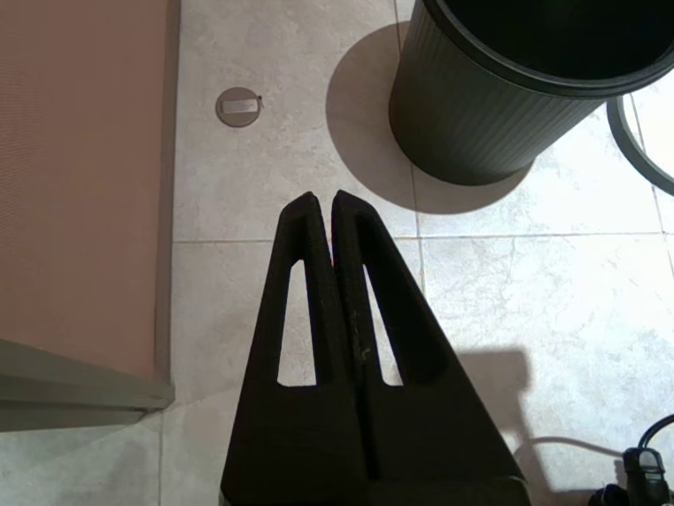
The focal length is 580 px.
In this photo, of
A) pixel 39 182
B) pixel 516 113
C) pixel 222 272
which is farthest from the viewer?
pixel 222 272

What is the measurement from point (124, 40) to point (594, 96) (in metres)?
0.419

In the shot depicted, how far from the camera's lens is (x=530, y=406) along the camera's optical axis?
27.12 inches

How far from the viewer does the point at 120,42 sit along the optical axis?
506 mm

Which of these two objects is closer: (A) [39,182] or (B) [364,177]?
(A) [39,182]

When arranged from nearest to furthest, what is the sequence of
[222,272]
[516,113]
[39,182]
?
[39,182] → [516,113] → [222,272]

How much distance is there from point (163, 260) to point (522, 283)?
437mm

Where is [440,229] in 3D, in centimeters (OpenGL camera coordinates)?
(12.9, 3.1, -75.0)

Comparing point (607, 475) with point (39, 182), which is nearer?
point (39, 182)

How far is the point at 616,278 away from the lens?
74.7 centimetres

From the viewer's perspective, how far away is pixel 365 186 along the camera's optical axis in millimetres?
766

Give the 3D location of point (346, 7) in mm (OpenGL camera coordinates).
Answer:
(13, 371, -861)

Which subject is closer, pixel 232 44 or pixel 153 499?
pixel 153 499

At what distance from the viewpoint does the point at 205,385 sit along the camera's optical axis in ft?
2.169

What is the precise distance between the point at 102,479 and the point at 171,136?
42.0cm

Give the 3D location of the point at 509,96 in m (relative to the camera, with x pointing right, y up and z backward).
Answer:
(0.146, 0.135, -0.507)

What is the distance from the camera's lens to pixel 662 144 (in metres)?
0.824

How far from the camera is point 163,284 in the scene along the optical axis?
2.149 feet

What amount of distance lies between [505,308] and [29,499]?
0.592 m

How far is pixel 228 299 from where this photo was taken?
0.695 meters

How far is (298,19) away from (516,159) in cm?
39.4

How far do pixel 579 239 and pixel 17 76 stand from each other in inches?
26.46

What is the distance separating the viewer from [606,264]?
0.751 meters
